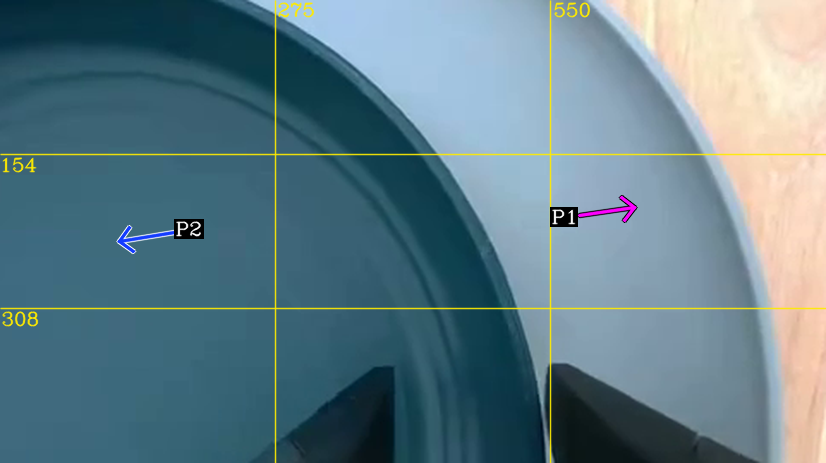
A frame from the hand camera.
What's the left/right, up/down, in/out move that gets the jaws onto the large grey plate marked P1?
Right: 4.3 cm / up: 3.0 cm / forward: 3.8 cm.
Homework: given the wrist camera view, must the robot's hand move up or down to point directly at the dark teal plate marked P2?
Up.
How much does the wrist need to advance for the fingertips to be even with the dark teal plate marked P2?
Roughly 4.0 cm.
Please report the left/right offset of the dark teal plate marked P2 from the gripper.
Left: 8.5 cm.
